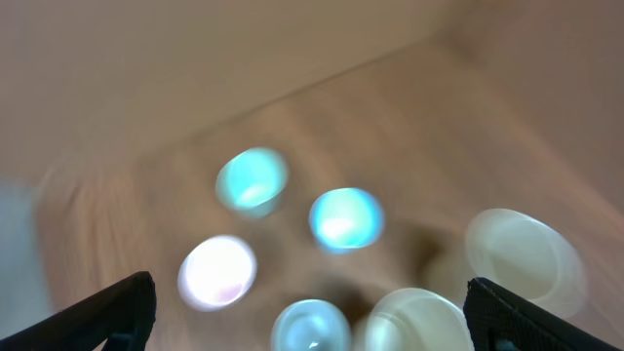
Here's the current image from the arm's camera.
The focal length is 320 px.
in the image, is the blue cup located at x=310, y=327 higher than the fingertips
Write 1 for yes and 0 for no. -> 0
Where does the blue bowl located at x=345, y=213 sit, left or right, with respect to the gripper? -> right
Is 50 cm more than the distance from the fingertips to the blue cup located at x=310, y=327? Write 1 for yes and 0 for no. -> 1
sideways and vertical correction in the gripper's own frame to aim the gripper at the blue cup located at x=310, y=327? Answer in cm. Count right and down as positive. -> (-0.3, 25.0)
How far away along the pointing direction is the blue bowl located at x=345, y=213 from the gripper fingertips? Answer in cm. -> 28.3
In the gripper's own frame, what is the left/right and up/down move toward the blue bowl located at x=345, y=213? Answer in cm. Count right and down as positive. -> (4.2, 15.4)
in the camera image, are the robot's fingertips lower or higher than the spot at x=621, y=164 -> lower
